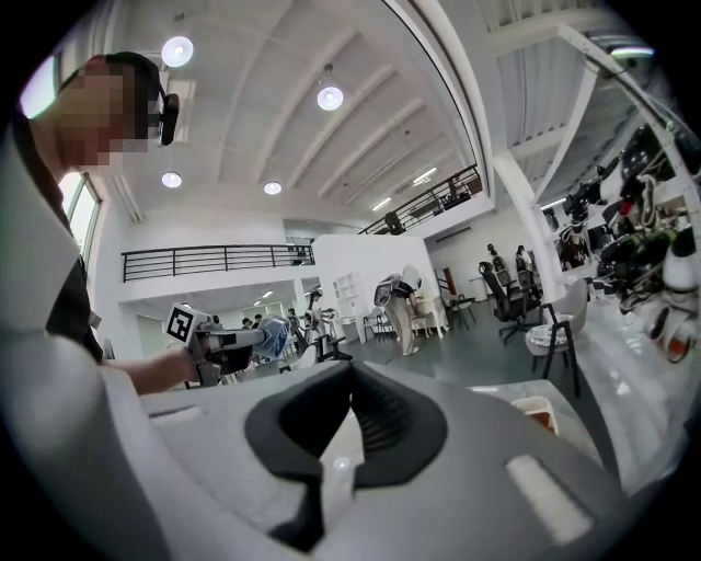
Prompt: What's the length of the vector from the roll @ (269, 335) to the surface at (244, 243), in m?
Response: 6.02 m

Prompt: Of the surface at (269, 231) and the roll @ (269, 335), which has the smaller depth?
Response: The roll @ (269, 335)

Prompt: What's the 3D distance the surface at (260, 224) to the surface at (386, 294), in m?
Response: 5.29 m

